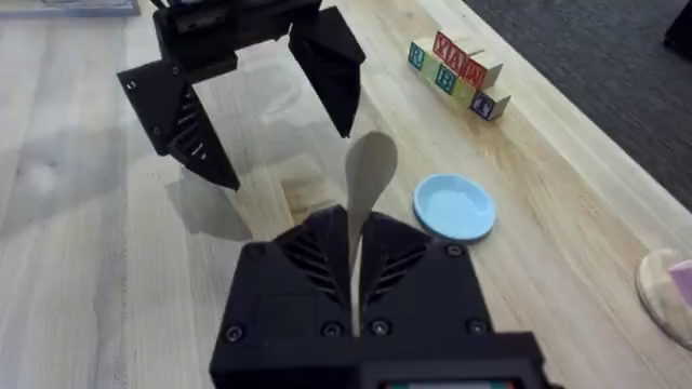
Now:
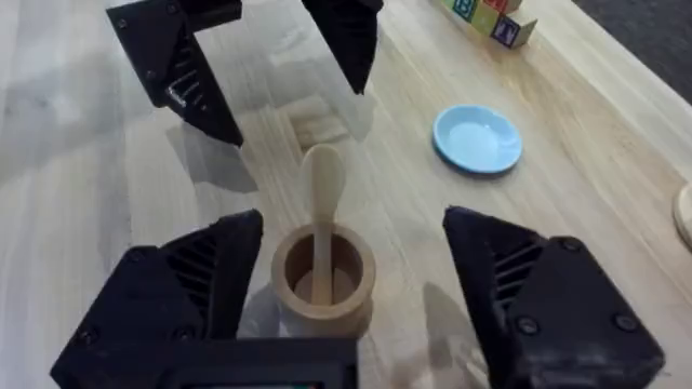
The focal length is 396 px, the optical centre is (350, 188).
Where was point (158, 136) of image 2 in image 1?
[158, 193]
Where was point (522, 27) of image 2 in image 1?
[497, 102]
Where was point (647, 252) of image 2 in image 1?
[611, 320]
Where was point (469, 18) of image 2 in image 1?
[450, 91]
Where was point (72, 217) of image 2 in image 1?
[71, 275]
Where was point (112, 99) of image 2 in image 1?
[117, 161]
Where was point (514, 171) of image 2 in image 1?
[488, 238]
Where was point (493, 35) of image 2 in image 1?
[472, 107]
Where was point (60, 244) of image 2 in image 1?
[56, 302]
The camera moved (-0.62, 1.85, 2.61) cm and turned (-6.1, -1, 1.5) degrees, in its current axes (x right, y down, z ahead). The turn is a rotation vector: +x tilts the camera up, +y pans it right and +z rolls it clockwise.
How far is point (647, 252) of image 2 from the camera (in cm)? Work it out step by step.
Match in image 1: (611, 320)
Lens distortion: small
Without the rotation = (611, 320) rotated by (6.1, 1, -1.5) degrees = (616, 269)
Parallax in x = 616 − 647 = -31 px
Pixels from centre = 616 − 350 = 266 px
Depth = (focal length × move right − pixels from centre × move ahead) / parallax = (396 × (-0.62) − 266 × 2.61) / (-31) = (-245.52 − 694.26) / (-31) = -939.78 / (-31) = 30.3 cm
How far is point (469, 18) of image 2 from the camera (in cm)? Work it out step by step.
Match in image 1: (450, 91)
Lens distortion: small
Without the rotation = (450, 91) rotated by (6.1, 1, -1.5) degrees = (458, 42)
Parallax in y = 42 − 18 = 24 px
Pixels from centre = 42 − 188 = -146 px
Depth = (focal length × move down − pixels from centre × move ahead) / parallax = (396 × 1.85 − (-146) × 2.61) / 24 = (732.6 − (-381.06)) / 24 = 1113.66 / 24 = 46.4 cm
